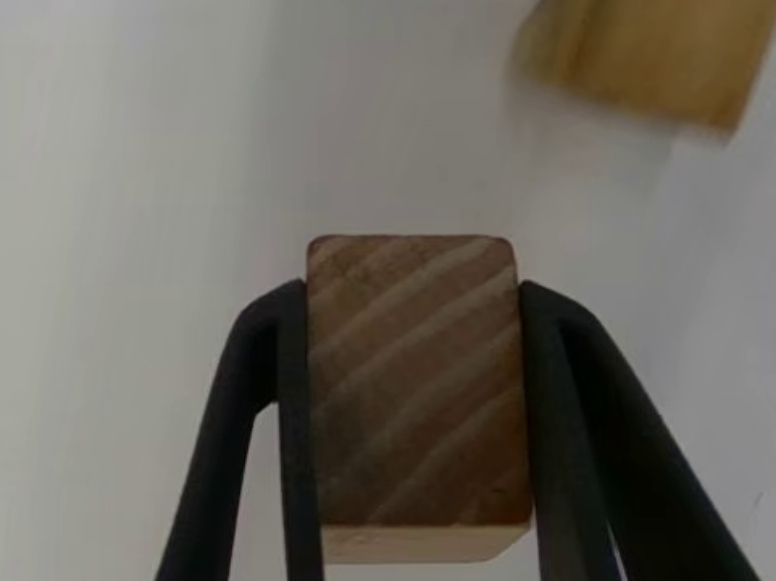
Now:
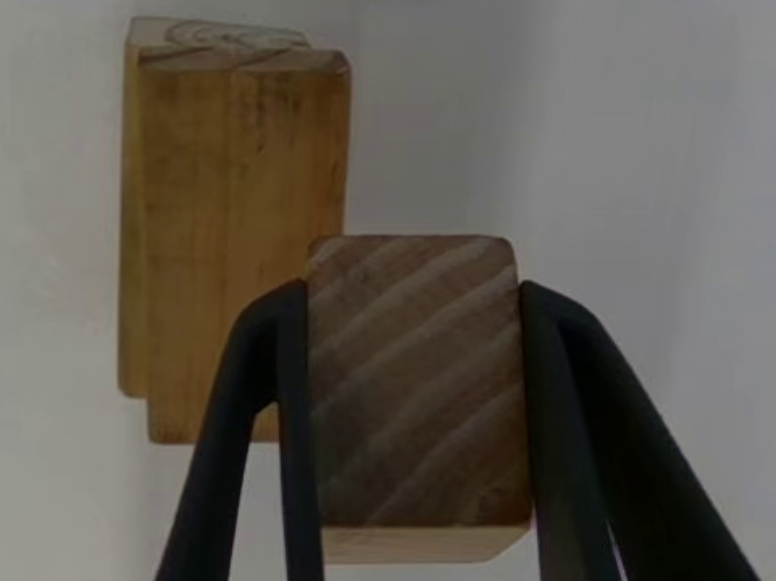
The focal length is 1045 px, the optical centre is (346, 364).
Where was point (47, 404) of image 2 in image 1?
[414, 132]
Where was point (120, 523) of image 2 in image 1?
hidden
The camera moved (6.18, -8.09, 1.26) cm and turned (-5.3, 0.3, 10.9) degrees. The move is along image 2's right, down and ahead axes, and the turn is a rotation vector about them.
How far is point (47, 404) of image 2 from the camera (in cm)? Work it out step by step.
In image 1: (414, 132)
Lens distortion: small
Corrected for the turn = (414, 132) rotated by (5.3, -0.3, -10.9) degrees = (355, 20)
Shift in y = 20 - 404 = -384 px
Pixels from centre = 20 - 364 = -344 px
Depth = (focal length · move down - pixels from centre · move ahead) / shift = (1045 · (-8.09) - (-344) · 1.26) / (-384) = (-8454.05 - (-433.44)) / (-384) = -8020.61 / (-384) = 20.9 cm
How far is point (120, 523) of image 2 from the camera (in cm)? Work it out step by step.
In image 1: hidden, so can't triangulate
Estimated depth ≈ 22.4 cm
